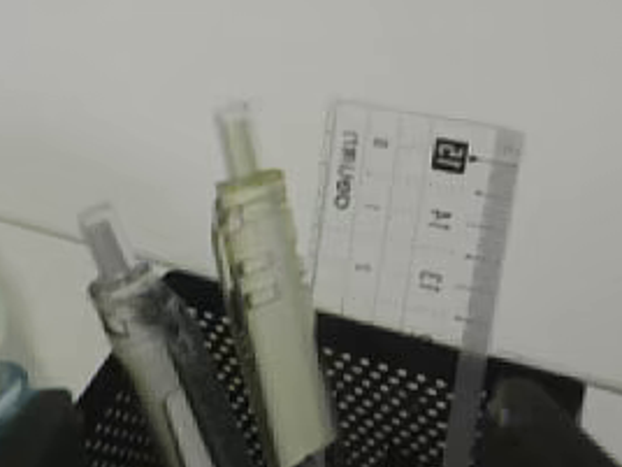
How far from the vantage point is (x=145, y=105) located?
1.346ft

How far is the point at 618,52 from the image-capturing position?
409 mm

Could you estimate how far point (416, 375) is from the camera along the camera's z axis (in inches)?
7.46

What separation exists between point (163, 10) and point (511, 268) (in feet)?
0.628

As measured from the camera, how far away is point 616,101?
0.391m

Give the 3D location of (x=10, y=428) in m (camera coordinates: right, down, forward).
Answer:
(-0.028, 0.018, 0.107)

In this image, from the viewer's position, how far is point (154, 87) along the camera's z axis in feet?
1.370

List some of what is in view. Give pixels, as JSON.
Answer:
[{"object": "clear plastic ruler", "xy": [418, 275]}]

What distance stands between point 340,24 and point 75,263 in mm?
147

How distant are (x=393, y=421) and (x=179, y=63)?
0.258m

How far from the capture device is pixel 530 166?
37.1 cm

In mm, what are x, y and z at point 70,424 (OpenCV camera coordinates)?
(-23, 18, 108)

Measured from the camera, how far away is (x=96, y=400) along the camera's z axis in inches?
7.10

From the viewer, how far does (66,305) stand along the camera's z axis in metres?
0.345

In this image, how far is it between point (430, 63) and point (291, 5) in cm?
6.8
